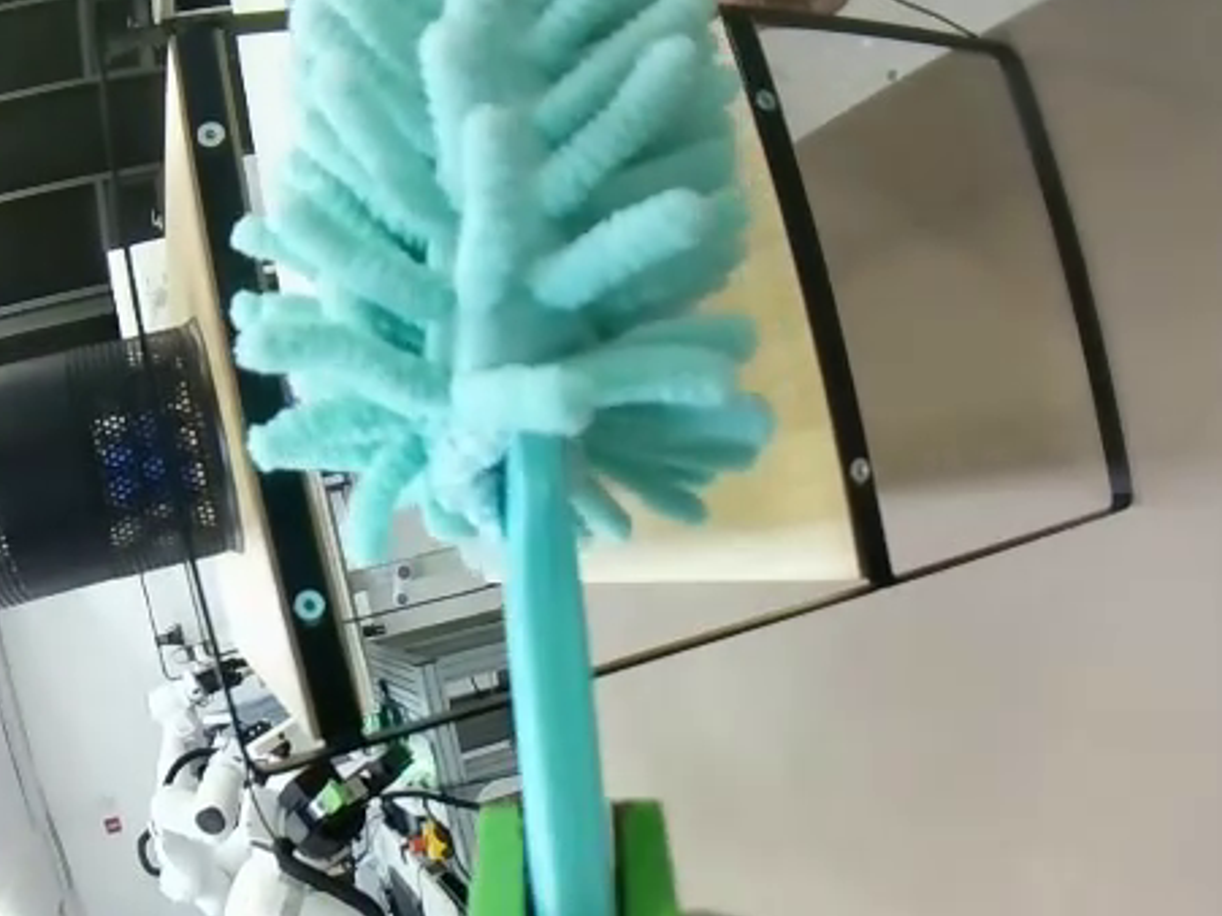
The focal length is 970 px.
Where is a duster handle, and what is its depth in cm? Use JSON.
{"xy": [554, 659], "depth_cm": 13.3}
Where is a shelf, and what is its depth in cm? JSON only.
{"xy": [928, 307], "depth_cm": 44.3}
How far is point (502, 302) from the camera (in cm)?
13.8
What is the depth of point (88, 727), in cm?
557.1
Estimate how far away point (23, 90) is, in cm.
463.2
